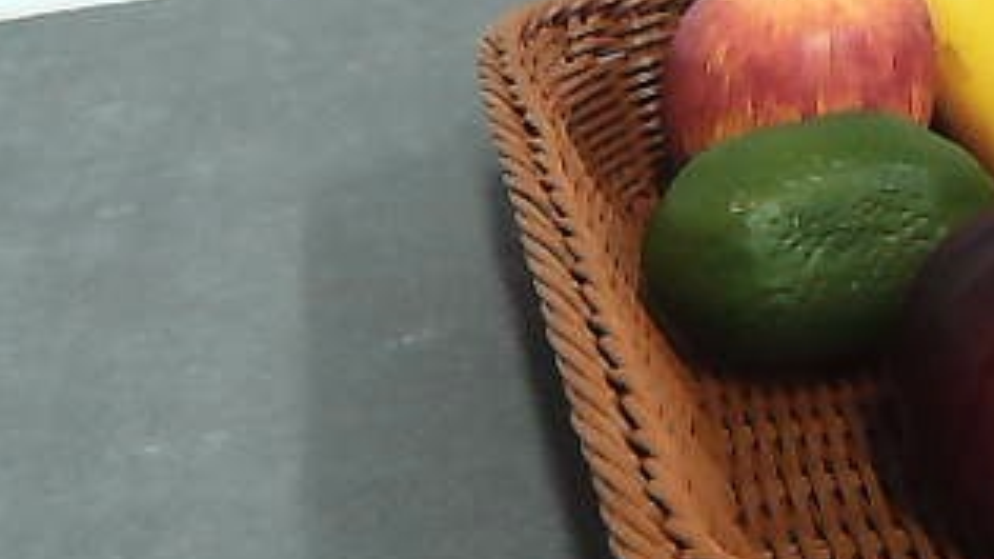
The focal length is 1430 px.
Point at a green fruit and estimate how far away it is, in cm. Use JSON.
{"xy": [787, 244], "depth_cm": 31.1}
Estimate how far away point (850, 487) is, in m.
0.303
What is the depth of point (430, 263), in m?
0.436
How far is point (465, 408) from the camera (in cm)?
37.0
